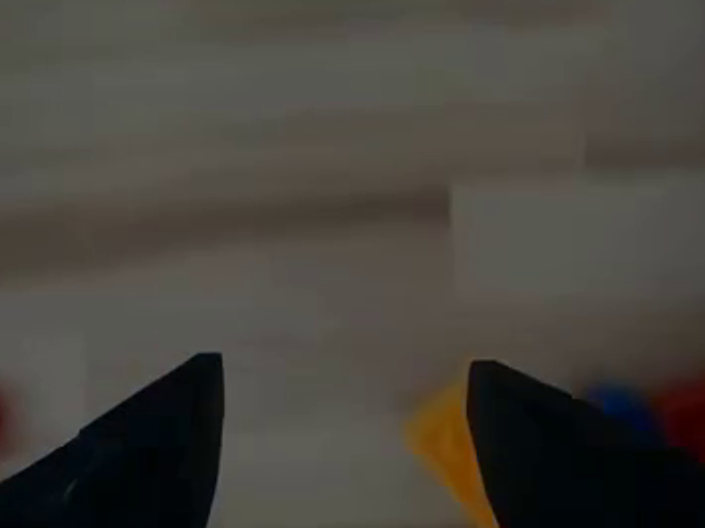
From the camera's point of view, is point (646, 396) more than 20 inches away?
No.
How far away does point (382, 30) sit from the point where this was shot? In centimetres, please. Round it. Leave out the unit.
24
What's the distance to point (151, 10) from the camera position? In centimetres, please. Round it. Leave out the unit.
25
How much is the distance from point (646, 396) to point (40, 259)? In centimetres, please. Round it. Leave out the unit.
24
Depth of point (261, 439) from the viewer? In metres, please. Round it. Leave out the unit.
0.26
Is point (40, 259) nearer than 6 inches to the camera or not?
No.
